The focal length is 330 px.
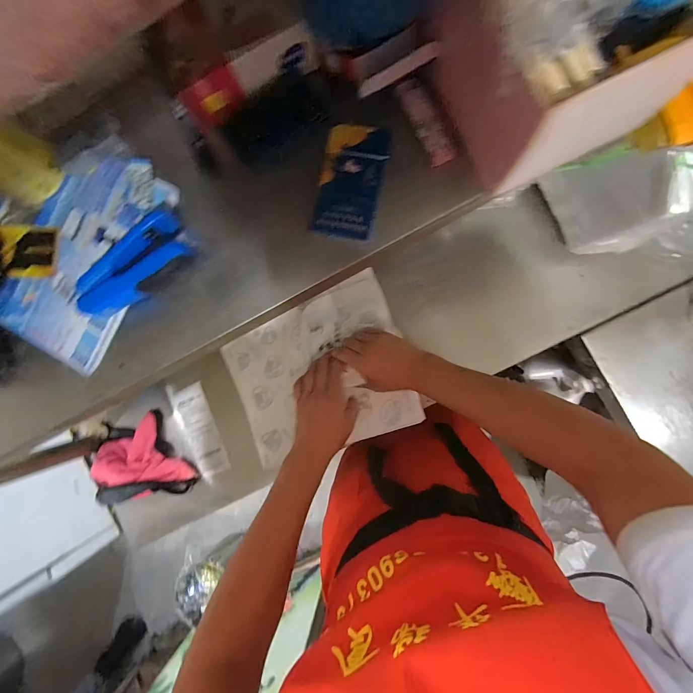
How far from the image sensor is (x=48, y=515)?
1069 millimetres

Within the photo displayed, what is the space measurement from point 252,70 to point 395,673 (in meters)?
0.47

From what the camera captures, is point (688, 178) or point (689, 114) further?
point (688, 178)

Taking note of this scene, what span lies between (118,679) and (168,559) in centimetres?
36.9

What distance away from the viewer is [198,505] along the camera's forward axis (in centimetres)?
61.7

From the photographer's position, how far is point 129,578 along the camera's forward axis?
1.40 meters

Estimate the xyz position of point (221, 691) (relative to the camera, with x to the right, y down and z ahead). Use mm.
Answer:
(-106, 293, 283)

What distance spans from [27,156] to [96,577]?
1839 mm

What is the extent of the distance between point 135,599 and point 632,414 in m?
1.82

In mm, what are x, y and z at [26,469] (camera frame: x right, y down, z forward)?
(-508, 195, 528)

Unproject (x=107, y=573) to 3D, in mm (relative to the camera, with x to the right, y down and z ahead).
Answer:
(-1055, 1004, 1469)

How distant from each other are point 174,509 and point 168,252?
515 millimetres

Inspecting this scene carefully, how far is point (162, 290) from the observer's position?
1.067ft

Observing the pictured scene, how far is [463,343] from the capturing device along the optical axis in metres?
0.89

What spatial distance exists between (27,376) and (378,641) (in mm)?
418

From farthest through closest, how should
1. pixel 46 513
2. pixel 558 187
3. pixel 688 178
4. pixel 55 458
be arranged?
pixel 46 513
pixel 55 458
pixel 558 187
pixel 688 178

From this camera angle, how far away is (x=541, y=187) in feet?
1.72

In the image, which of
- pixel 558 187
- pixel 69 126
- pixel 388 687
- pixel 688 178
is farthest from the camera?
pixel 558 187

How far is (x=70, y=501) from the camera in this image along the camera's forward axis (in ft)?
3.73

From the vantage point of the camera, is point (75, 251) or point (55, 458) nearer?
point (75, 251)

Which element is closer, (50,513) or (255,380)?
(255,380)

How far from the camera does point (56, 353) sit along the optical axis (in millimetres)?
340

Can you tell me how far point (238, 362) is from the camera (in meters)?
0.58
